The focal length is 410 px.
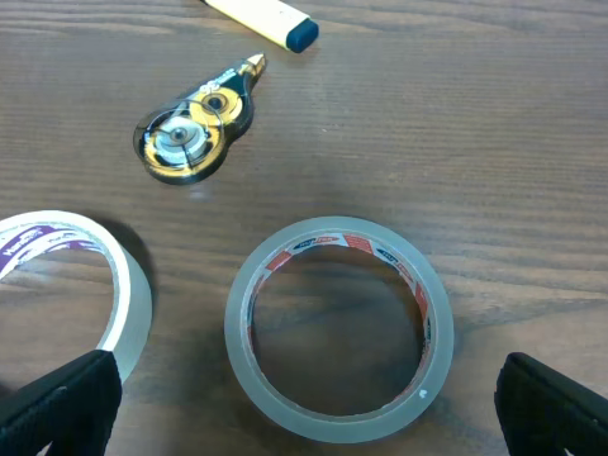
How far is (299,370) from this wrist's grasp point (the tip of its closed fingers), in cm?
8.1

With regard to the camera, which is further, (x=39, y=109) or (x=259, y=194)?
(x=39, y=109)

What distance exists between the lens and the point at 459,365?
0.171 metres

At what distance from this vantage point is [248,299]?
0.175 m

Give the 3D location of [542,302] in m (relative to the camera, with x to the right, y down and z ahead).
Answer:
(0.106, 0.033, 0.182)

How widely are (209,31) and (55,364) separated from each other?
219mm

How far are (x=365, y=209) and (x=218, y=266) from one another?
0.077m

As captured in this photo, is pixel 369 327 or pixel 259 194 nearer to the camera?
pixel 369 327

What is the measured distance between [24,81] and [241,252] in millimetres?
189

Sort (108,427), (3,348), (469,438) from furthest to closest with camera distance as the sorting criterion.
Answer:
1. (3,348)
2. (469,438)
3. (108,427)

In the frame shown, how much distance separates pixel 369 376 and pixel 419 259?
2.12 inches

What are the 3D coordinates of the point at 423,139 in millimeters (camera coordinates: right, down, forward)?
(66, -48, 226)

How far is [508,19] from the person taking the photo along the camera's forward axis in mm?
271

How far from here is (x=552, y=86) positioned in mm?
242

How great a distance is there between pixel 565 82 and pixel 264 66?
0.598 feet

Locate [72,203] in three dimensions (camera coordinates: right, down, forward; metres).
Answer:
(-0.121, -0.013, 0.214)

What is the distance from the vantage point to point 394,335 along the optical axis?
0.177 meters

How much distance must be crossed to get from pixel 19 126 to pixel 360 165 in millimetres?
200

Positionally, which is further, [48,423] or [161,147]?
[161,147]

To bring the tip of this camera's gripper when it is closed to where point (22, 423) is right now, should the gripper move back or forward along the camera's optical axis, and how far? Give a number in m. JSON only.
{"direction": "back", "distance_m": 0.029}

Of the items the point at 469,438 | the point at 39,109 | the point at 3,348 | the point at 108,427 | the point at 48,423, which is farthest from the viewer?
the point at 39,109

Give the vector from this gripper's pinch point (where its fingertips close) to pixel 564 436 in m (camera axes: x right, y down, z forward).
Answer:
(0.048, 0.004, -0.022)

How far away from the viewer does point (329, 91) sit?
9.65 inches

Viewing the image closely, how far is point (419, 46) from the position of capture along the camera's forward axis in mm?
262

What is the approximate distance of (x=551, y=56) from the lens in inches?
10.01

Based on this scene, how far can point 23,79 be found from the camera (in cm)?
25.8

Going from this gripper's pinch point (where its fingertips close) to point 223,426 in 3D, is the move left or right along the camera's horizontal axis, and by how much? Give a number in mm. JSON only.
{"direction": "left", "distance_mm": 31}
